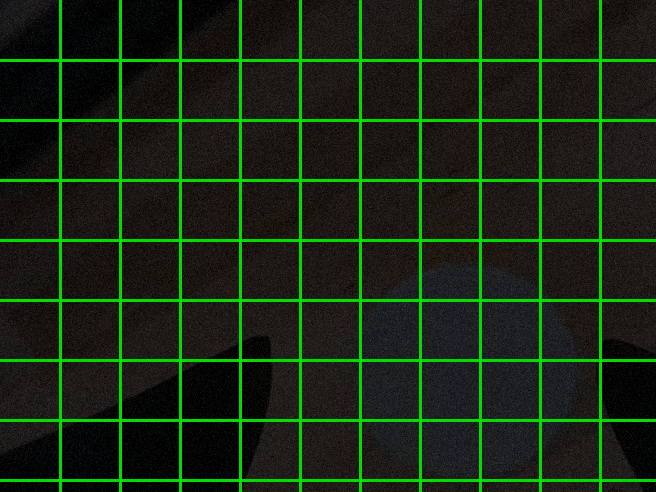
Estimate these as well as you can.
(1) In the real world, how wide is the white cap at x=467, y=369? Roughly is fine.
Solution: A gripper closing on the white cap at x=467, y=369 needs an opening of about 4 cm.
